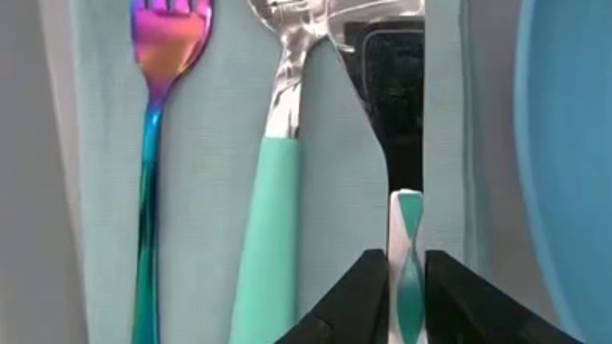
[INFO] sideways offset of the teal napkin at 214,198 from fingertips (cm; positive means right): -5.6
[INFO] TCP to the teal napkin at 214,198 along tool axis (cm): 4.7
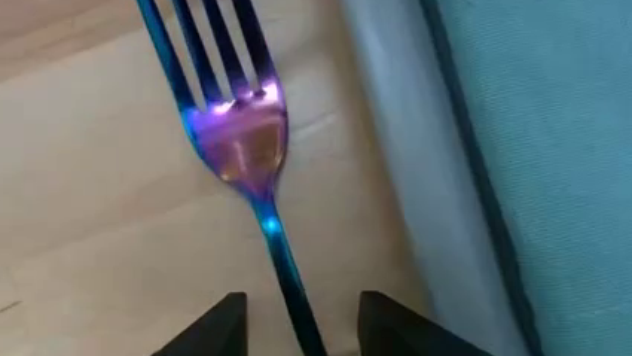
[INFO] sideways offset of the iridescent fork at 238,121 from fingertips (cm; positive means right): -1.6
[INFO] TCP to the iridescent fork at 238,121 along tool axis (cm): 1.3
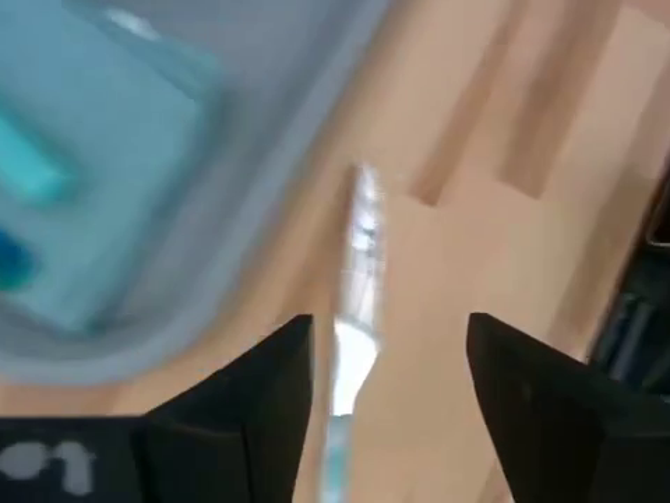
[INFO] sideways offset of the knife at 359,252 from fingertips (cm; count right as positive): -0.8
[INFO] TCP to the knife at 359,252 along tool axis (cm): 9.5
